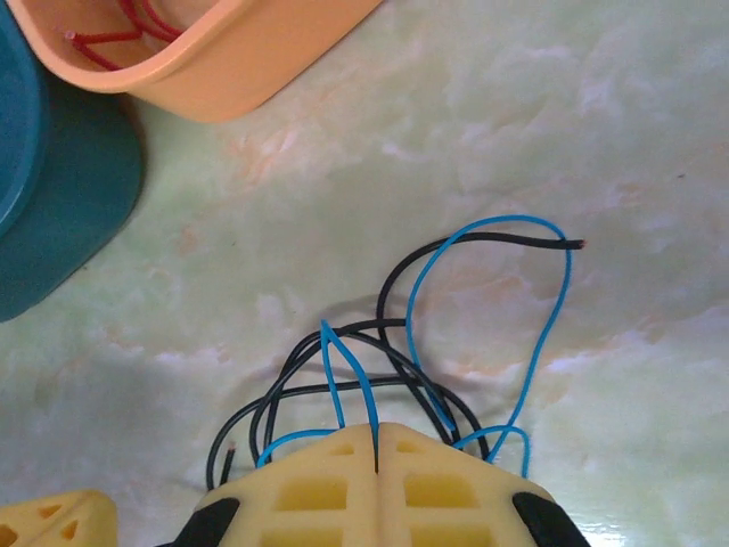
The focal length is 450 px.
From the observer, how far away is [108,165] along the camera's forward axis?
19.4cm

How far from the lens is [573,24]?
170 mm

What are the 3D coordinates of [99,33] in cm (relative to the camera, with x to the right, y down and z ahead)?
(-11.7, -10.5, 19.2)

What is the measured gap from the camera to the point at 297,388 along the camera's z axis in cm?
18.9

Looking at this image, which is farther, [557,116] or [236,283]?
[236,283]

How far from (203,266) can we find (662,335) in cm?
19.3

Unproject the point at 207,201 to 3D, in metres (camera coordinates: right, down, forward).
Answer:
(-0.077, -0.035, 0.213)

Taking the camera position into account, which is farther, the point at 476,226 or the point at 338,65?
the point at 338,65

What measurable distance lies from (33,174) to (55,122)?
2.2cm

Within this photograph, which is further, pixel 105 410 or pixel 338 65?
pixel 105 410

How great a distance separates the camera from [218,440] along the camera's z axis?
198 millimetres

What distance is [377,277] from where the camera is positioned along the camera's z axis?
0.611 ft

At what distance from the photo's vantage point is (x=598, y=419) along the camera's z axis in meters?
0.159

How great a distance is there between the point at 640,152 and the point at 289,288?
0.148m

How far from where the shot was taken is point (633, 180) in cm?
16.1

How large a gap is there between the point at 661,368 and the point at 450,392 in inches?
2.92

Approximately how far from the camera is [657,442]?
0.153 metres

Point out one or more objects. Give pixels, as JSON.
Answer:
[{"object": "blue cable", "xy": [501, 218]}]
